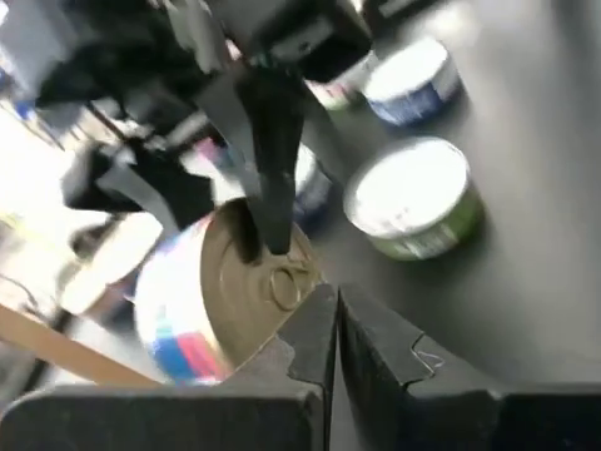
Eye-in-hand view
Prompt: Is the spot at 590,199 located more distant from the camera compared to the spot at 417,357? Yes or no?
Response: Yes

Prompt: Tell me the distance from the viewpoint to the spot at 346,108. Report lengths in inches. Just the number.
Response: 18.3

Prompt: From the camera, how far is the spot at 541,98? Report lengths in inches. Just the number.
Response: 11.9

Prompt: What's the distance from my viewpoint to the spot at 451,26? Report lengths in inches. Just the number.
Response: 17.5

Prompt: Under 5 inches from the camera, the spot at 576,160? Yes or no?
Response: No

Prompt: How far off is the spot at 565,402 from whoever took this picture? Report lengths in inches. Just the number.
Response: 1.4

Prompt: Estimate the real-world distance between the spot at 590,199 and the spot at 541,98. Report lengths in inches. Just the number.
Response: 4.2

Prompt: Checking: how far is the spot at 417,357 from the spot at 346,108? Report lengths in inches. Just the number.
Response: 17.0

